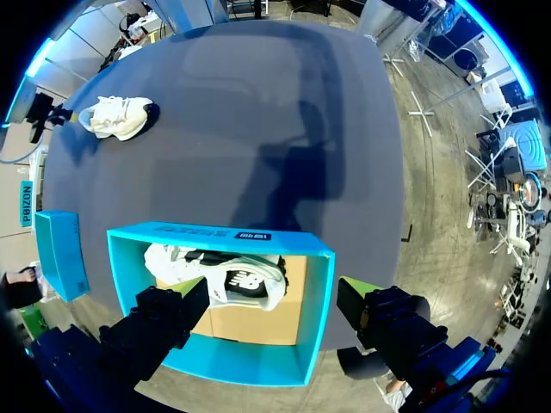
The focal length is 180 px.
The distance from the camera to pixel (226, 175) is 35.3 centimeters.
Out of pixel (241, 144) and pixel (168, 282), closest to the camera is pixel (168, 282).
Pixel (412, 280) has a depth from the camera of 118.7 centimeters.
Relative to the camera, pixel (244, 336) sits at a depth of 36.4 centimeters.
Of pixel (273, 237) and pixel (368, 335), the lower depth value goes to pixel (368, 335).
